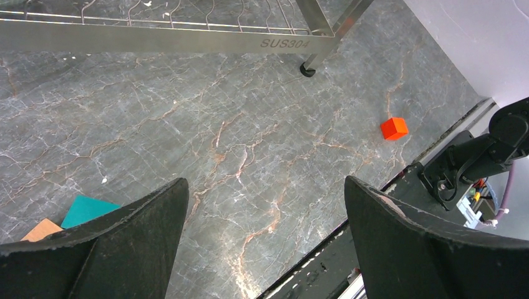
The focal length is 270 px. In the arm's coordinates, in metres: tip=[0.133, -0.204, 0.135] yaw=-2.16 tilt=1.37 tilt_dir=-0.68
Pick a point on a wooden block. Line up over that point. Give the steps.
Wooden block: at (47, 227)
Spot straight below the gripper: (211, 226)
Offset right in the picture ≈ -0.120 m
Offset up in the picture ≈ -0.014 m
Picture right, in the arm's axes = (cos(yaw), sin(yaw)) = (cos(-2.16), sin(-2.16)) = (-0.556, -0.831)
Picture up, in the arm's axes = (-sin(yaw), cos(yaw)) = (0.831, -0.556)
Move = offset right × picture right + offset up × picture up = -0.120 × (-0.556, -0.831) + (-0.014) × (0.831, -0.556) = (0.055, 0.108) m
Goal = tip + move = (0.133, -0.204) + (0.055, 0.108) = (0.188, -0.096) m
Distance to move = √(0.055² + 0.108²) = 0.121 m
Lined up before the move (within 0.02 m)? 0.121 ≥ 0.02, so no
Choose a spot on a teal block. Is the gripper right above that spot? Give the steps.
Teal block: at (88, 208)
Spot straight below the gripper: (211, 226)
Offset right in the picture ≈ -0.098 m
Offset up in the picture ≈ 0.002 m
Picture right, in the arm's axes = (cos(yaw), sin(yaw)) = (cos(-2.16), sin(-2.16)) = (-0.556, -0.831)
Picture up, in the arm's axes = (-sin(yaw), cos(yaw)) = (0.831, -0.556)
Move = offset right × picture right + offset up × picture up = -0.098 × (-0.556, -0.831) + 0.002 × (0.831, -0.556) = (0.056, 0.080) m
Goal = tip + move = (0.133, -0.204) + (0.056, 0.080) = (0.189, -0.124) m
Distance to move = √(0.056² + 0.080²) = 0.098 m
Lined up (within 0.02 m)? 0.098 ≥ 0.02, so no
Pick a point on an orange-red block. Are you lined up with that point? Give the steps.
Orange-red block: at (393, 128)
Spot straight below the gripper: (211, 226)
Offset right in the picture ≈ 0.250 m
Offset up in the picture ≈ 0.155 m
Picture right, in the arm's axes = (cos(yaw), sin(yaw)) = (cos(-2.16), sin(-2.16)) = (-0.556, -0.831)
Picture up, in the arm's axes = (-sin(yaw), cos(yaw)) = (0.831, -0.556)
Move = offset right × picture right + offset up × picture up = 0.250 × (-0.556, -0.831) + 0.155 × (0.831, -0.556) = (-0.010, -0.294) m
Goal = tip + move = (0.133, -0.204) + (-0.010, -0.294) = (0.123, -0.498) m
Distance to move = √((-0.010)² + (-0.294)²) = 0.294 m
Lined up (within 0.02 m)? 0.294 ≥ 0.02, so no
